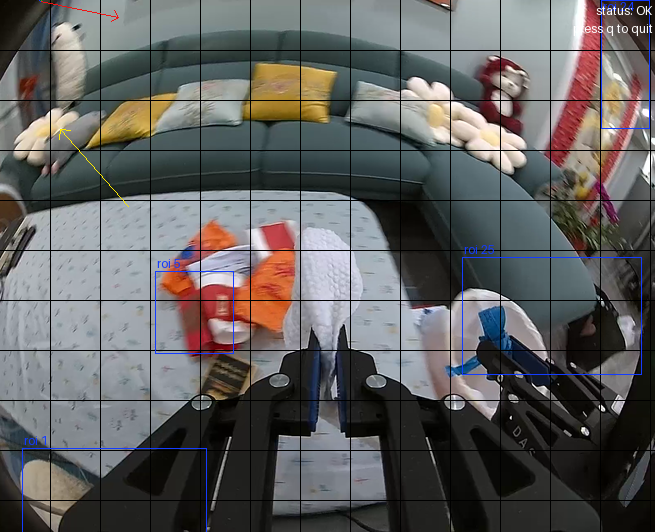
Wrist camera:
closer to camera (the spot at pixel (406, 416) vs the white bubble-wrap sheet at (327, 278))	The spot at pixel (406, 416).
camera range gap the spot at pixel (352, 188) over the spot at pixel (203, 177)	7.0 inches.
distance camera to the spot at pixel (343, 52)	41.8 inches.
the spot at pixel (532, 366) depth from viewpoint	5.0 inches.
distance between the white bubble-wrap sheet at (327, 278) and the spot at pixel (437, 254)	45.5 inches.
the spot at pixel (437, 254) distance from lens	45.3 inches.
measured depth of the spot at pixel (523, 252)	24.9 inches.
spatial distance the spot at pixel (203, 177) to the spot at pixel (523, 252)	44.7 inches.
